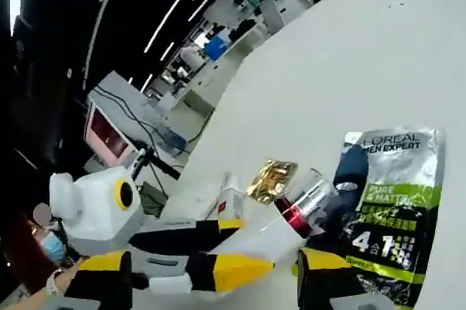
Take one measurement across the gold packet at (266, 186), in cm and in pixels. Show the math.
True size ≈ 6.3 cm
Opposite edges: (257, 200), (284, 162)
Apparent size = √((284 - 257)² + (200 - 162)²) = 47 px
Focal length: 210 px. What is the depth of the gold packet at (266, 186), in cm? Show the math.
Distance = focal length · true size / apparent size = 210 · 6.3 / 47 = 28.1 cm
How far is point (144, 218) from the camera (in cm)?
21.5
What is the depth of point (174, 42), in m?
4.988
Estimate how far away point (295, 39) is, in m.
0.570
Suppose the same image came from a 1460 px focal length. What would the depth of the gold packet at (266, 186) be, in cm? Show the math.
Distance = focal length · true size / apparent size = 1460 · 6.3 / 47 = 195.7 cm
